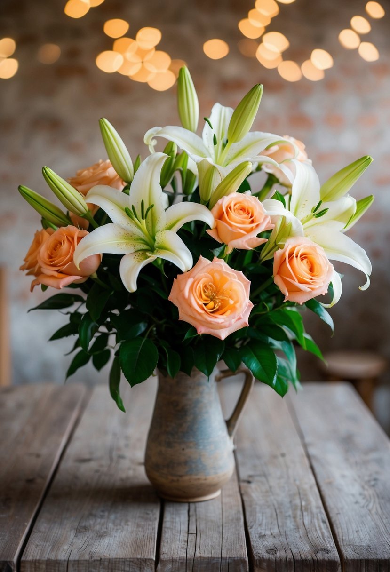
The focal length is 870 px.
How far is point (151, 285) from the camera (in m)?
1.071
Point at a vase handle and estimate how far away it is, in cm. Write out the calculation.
Location: (241, 399)
Endpoints: (232, 438), (240, 368)
Size in the image = sqrt((240 - 232)^2 + (438 - 368)^2) = 70 px
Physical size: about 9.5 cm
Distance from the camera = focal length * physical size / size in the image = 870 * 9.5 / 70 = 118.1 cm
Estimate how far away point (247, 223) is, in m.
0.959
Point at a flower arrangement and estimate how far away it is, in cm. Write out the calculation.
Location: (196, 248)
Endpoints: (33, 282), (370, 202)
Size in the image = sqrt((370 - 33)^2 + (282 - 202)^2) = 346 px
Physical size: about 40.9 cm
Distance from the camera = focal length * physical size / size in the image = 870 * 40.9 / 346 = 102.8 cm
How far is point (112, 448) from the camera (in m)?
1.331
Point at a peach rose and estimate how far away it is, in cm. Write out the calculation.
Location: (212, 298)
Endpoints: (178, 275), (247, 320)
Size in the image = sqrt((247 - 178)^2 + (320 - 275)^2) = 82 px
Physical size: about 9.0 cm
Distance from the camera = focal length * physical size / size in the image = 870 * 9.0 / 82 = 95.5 cm
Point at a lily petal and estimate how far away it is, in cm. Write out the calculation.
Location: (107, 242)
Endpoints: (75, 249), (144, 242)
Size in the image = sqrt((144 - 75)^2 + (249 - 242)^2) = 69 px
Physical size: about 7.9 cm
Distance from the camera = focal length * physical size / size in the image = 870 * 7.9 / 69 = 99.6 cm
